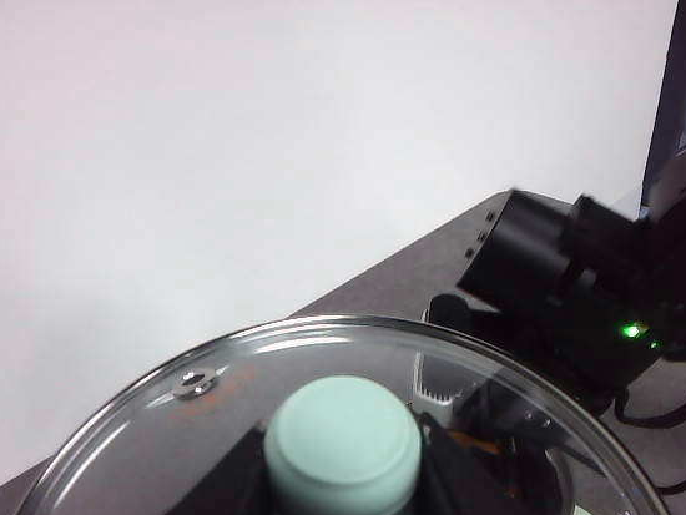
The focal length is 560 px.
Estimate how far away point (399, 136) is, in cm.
83.4
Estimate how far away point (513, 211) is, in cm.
28.7
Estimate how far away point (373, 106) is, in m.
0.78
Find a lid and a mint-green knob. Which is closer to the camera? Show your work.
Lid: pixel (147, 448), depth ≈ 15.4 cm
Mint-green knob: pixel (341, 439), depth ≈ 10.2 cm
Comparison: 10.2 < 15.4
Closer to the camera: mint-green knob
